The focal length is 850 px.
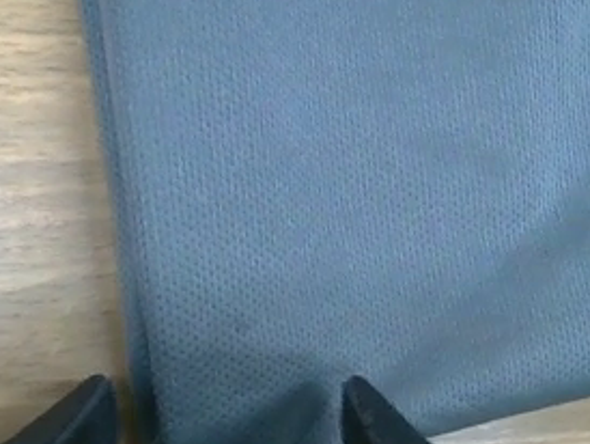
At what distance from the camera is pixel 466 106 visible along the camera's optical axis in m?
0.174

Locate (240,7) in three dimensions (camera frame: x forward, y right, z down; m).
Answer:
(0.162, -0.010, -0.040)

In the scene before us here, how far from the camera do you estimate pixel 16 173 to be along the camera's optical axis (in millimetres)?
150

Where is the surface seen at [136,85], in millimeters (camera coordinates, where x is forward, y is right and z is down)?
(151, -28, -24)

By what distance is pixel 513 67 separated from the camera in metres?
0.179

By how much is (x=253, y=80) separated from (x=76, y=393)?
0.065m

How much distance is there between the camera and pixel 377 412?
0.409 ft

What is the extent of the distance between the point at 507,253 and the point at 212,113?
0.064 metres

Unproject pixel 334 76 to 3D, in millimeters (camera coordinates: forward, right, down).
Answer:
(165, 7, -28)

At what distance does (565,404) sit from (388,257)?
5.7 cm

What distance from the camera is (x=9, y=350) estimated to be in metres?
0.145

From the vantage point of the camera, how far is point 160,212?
0.148 metres

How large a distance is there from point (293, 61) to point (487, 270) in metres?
0.055

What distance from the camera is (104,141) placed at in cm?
15.2

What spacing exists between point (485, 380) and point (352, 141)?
53mm

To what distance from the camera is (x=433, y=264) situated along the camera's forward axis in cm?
16.4

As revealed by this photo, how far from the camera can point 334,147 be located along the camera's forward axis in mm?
162

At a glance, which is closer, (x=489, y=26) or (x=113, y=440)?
(x=113, y=440)

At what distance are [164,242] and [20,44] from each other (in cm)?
4.5

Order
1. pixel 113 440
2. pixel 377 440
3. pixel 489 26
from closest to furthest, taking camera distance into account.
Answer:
pixel 377 440 → pixel 113 440 → pixel 489 26

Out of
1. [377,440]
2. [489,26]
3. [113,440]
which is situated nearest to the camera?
[377,440]
